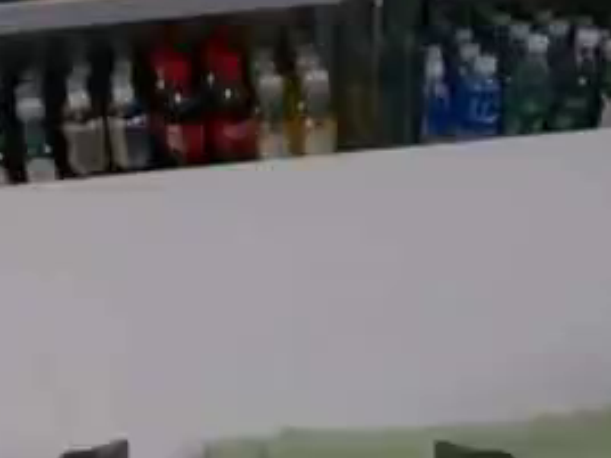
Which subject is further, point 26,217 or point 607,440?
point 26,217

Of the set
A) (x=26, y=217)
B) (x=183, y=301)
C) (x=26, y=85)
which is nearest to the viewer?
(x=183, y=301)

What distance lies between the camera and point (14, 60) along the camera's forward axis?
1.224m

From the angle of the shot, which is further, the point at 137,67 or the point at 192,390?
the point at 137,67

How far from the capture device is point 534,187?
15.68 inches

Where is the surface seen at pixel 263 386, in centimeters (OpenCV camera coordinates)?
(-1.6, 5.7, 27.2)

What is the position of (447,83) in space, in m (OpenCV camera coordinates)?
(0.225, -0.232, 1.247)

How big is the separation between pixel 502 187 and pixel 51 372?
24.4cm

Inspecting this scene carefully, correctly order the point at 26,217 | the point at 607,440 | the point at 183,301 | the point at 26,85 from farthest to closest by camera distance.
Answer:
the point at 26,85, the point at 26,217, the point at 183,301, the point at 607,440

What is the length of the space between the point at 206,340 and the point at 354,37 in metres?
0.898

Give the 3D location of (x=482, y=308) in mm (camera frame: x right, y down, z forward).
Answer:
(71, 33, 311)

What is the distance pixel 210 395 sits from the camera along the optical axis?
0.878ft

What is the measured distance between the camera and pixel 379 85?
109.3cm

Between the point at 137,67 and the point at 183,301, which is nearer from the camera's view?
the point at 183,301

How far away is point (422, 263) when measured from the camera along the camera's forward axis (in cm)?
34.0

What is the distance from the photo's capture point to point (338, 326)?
302 millimetres

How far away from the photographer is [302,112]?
119.8 cm

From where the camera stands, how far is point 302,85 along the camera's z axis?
46.60 inches

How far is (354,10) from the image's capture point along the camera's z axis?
3.612ft

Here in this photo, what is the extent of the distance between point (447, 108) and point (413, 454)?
3.375 ft

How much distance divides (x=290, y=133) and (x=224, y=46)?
0.170 metres

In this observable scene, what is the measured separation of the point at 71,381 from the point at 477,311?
0.163 meters

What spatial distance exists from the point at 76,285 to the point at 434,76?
3.168 feet
